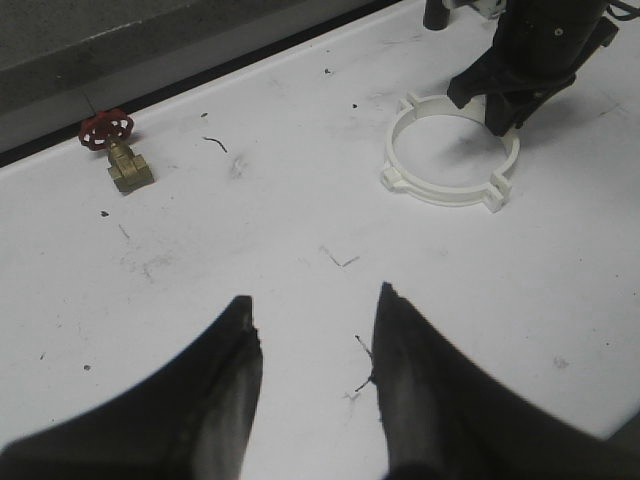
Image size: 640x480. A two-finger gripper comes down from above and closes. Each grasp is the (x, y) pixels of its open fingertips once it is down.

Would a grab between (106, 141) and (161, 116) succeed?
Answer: No

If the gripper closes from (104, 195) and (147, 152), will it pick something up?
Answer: Yes

